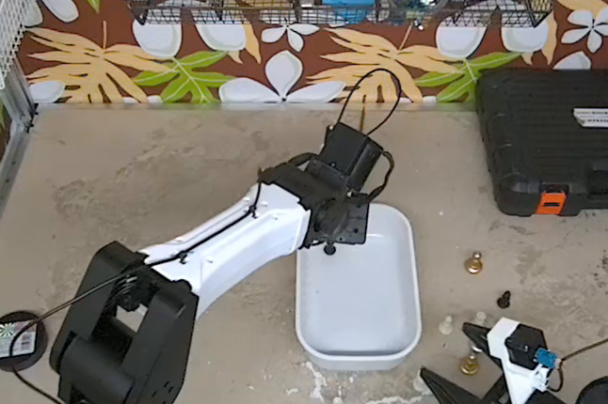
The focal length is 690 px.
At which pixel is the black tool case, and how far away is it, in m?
(582, 141), 1.107 m
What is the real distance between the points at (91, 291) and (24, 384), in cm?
8.5
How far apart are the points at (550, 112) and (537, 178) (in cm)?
15.2
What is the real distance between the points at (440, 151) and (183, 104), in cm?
48.2
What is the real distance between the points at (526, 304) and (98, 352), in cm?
65.2
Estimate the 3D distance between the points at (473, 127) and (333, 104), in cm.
25.6
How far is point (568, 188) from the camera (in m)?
1.033
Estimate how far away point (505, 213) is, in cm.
107.3
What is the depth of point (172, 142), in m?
1.192
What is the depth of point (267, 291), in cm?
100.3
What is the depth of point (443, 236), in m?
1.072
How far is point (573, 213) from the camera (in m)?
1.078
